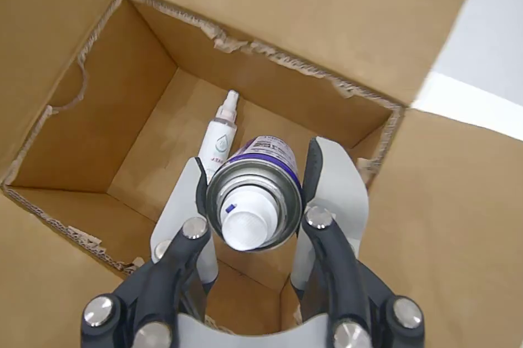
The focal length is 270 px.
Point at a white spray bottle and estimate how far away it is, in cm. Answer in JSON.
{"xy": [221, 133], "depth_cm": 35.7}
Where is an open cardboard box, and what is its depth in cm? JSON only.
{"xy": [45, 116], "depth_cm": 26.1}
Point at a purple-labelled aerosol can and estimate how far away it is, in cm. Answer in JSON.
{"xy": [257, 198], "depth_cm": 9.8}
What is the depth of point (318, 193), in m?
0.09
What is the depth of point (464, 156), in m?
0.20
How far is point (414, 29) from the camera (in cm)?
21.7
